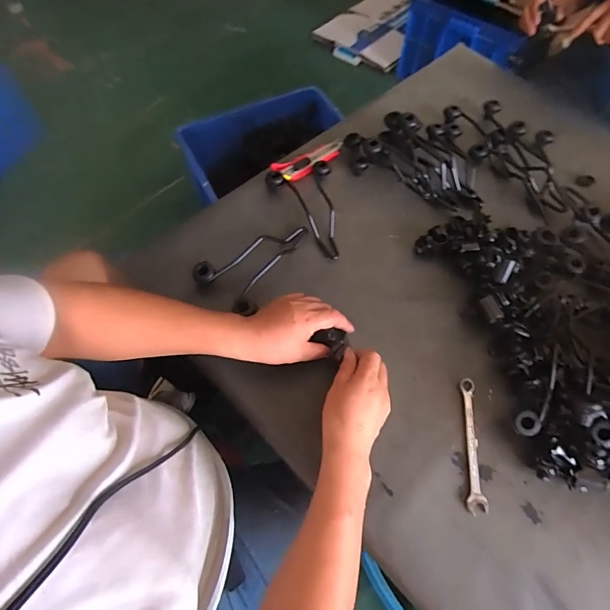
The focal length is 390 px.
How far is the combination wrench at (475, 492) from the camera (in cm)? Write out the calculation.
Opposite edges: (462, 379), (478, 511)
True size parallel to the image plane ≈ 17.3 cm
Size in pixels = √((478 - 462)² + (511 - 379)²) = 133 px
Depth = focal length × true size / size in pixels = 390 × 17.3 / 133 = 50.7 cm
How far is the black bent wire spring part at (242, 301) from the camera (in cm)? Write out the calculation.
Opposite edges: (302, 226), (244, 315)
True size parallel to the image plane ≈ 16.9 cm
Size in pixels = √((302 - 244)² + (315 - 226)²) = 106 px
Depth = focal length × true size / size in pixels = 390 × 16.9 / 106 = 62.2 cm
